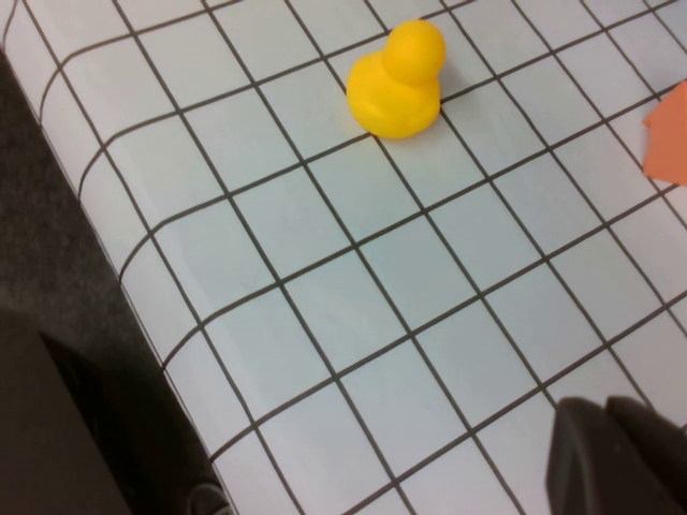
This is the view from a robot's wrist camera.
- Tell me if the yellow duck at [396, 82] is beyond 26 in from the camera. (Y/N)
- N
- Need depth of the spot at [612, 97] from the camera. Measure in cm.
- 34.6 cm or so.
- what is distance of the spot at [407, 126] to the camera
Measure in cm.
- Somewhere near 30.9 cm.
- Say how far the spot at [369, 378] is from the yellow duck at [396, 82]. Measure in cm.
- The distance is about 13.9 cm.
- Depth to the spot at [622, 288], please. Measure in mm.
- Roughly 301 mm.
